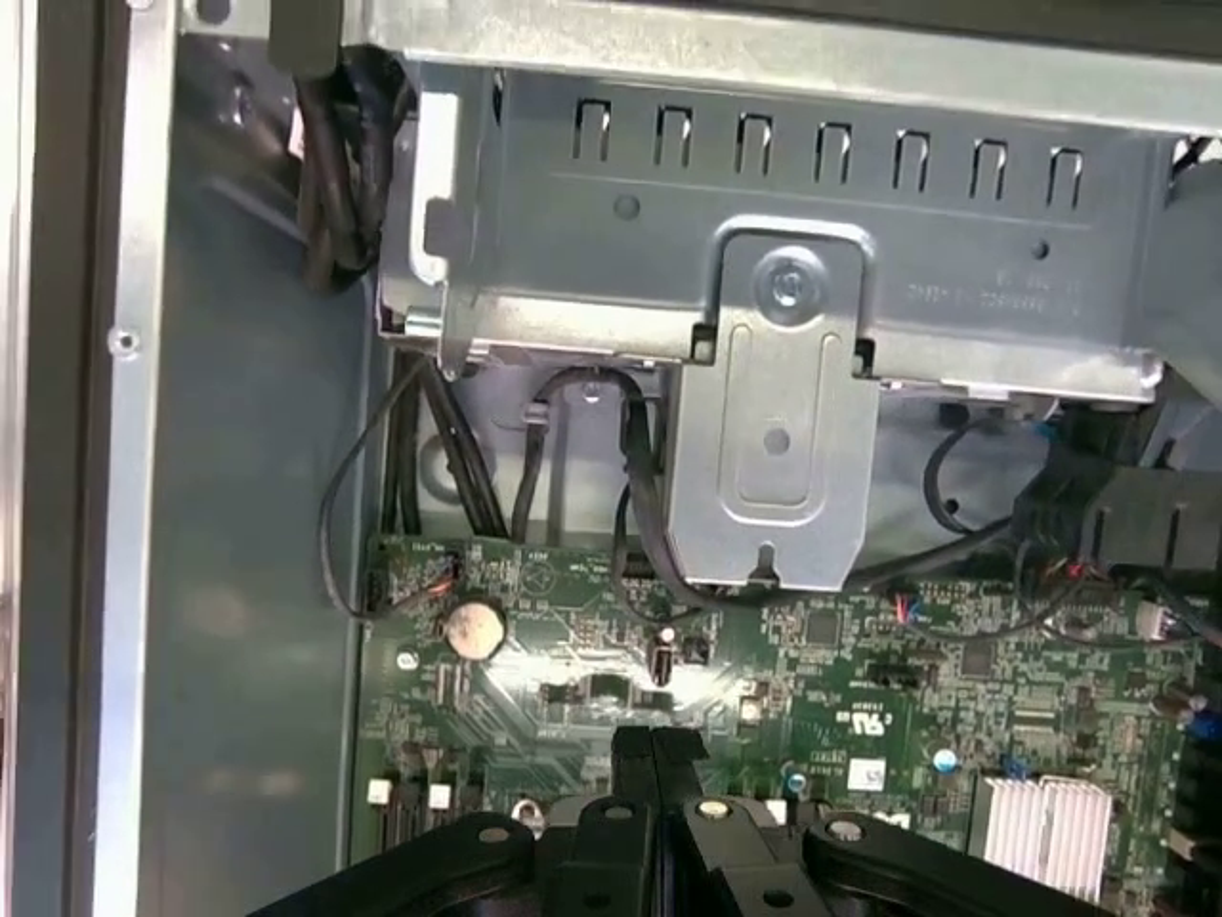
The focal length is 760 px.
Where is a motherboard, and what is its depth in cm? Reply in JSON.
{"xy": [821, 702], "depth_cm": 27.5}
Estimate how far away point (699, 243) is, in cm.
18.0
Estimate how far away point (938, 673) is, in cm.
27.5
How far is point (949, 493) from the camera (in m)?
0.284
